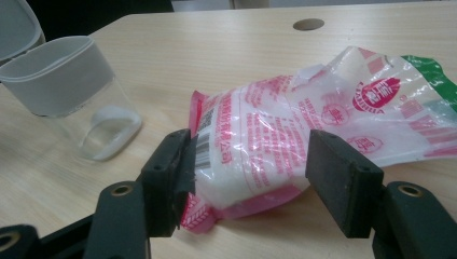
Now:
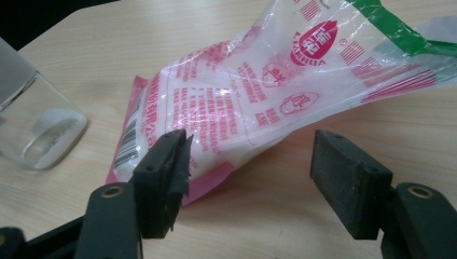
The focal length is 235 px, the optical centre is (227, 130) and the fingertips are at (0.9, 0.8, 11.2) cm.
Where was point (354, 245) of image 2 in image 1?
out of view
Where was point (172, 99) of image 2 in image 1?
[246, 122]
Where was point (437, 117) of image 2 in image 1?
out of view
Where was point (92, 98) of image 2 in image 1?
[144, 102]
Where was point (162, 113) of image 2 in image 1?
[236, 133]
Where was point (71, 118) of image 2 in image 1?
[127, 117]
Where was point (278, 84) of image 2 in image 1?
[337, 123]
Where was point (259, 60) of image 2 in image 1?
[320, 99]
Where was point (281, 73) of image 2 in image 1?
[341, 115]
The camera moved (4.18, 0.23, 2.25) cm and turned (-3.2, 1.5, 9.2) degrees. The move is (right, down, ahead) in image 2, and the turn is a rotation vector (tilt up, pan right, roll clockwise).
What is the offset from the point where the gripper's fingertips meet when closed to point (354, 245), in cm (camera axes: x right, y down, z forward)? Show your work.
Same point in image 1: out of view, so can't triangulate
Depth ~ 11.8 cm
Right of the camera = (x - centre x) * depth / focal length = (354 - 227) * 11.8 / 235 = 6.4 cm
Down from the camera = (y - centre y) * depth / focal length = (245 - 130) * 11.8 / 235 = 5.8 cm
Offset = (right, down, depth) - fingertips = (6.4, 5.8, 11.8) - (0.9, 0.8, 11.2) = (5.5, 5.0, 0.6) cm
Is that point where the fingertips would close? no
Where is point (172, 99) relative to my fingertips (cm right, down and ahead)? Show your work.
Same point in image 1: (246, 122)
Lens distortion: small
Corrected for the turn = (246, 122) rotated by (3.2, -1.5, -9.2) degrees = (237, 106)
Parallax in x = 237 - 172 = 65 px
Pixels from centre = 237 - 227 = 10 px
Depth = (focal length * move right - pixels from centre * move ahead) / parallax = (235 * 4.18 - 10 * 2.25) / 65 = (982.3 - 22.5) / 65 = 959.8 / 65 = 14.8 cm
Right of the camera = (x - centre x) * depth / focal length = (172 - 227) * 14.8 / 235 = -3.5 cm
Down from the camera = (y - centre y) * depth / focal length = (99 - 130) * 14.8 / 235 = -2.0 cm
Offset = (right, down, depth) - fingertips = (-3.5, -2.0, 14.8) - (0.9, 0.8, 11.2) = (-4.4, -2.8, 3.6) cm
Is that point where the fingertips would close? no
